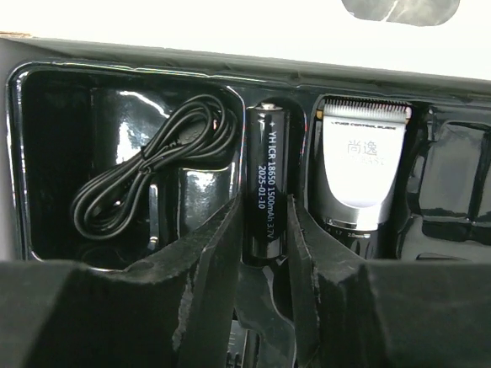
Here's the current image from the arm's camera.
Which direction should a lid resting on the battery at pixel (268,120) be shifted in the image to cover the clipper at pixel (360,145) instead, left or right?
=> Right.
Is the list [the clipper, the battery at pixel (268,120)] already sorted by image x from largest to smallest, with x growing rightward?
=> Yes.
